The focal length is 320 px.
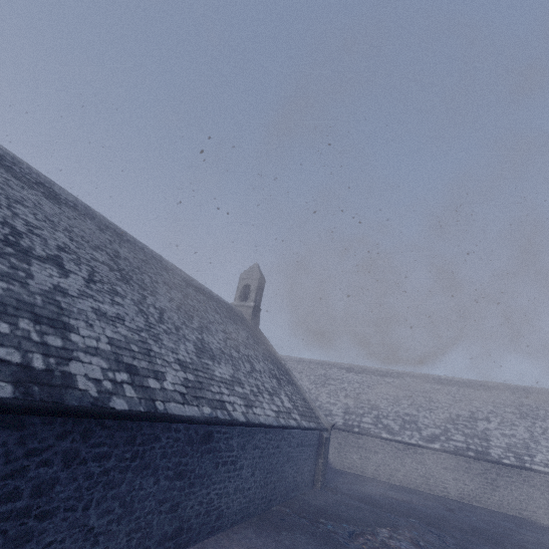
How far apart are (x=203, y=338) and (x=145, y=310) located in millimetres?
3089

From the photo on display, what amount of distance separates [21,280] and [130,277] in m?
4.67

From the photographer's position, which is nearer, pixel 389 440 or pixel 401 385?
pixel 389 440

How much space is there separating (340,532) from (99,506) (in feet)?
29.5

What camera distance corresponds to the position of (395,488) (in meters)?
22.0

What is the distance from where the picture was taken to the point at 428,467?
23472 millimetres

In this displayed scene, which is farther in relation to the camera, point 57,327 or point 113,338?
point 113,338

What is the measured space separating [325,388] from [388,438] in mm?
7605

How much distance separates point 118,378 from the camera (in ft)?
21.1

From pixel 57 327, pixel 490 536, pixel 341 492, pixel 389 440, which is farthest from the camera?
pixel 389 440

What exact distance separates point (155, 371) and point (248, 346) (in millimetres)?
9613

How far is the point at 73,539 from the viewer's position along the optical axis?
5.27 metres

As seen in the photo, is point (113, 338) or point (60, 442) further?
point (113, 338)

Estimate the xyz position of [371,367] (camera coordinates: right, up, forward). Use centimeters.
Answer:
(1011, -974, 3365)

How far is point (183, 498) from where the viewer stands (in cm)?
769

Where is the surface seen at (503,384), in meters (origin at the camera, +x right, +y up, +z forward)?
(20.40, -9.88, 28.96)

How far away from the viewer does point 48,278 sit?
6.88 metres

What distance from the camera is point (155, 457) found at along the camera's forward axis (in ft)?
22.5

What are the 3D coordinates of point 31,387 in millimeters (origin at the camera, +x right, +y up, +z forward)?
(-3506, -1640, 4647)

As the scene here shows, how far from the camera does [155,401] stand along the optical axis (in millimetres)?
6876

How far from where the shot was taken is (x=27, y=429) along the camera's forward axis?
15.1ft

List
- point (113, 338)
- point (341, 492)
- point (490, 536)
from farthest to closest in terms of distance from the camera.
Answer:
point (341, 492) → point (490, 536) → point (113, 338)

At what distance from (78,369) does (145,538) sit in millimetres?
3903
